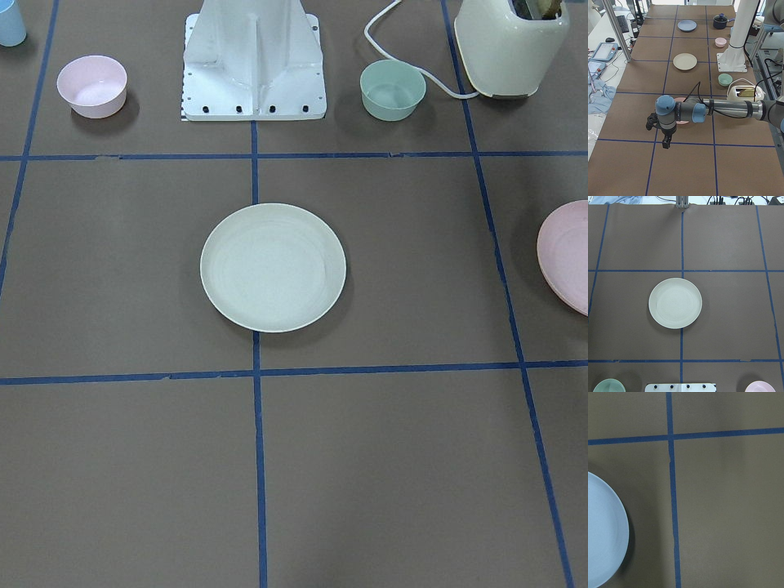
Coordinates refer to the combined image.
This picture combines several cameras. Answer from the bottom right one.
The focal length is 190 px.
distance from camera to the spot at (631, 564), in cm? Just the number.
36.1
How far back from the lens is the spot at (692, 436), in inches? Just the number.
13.4
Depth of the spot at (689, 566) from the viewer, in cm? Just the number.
35.6
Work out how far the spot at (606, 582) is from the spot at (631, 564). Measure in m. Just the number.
0.061
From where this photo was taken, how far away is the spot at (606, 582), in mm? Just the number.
364
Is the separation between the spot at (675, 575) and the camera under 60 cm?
yes
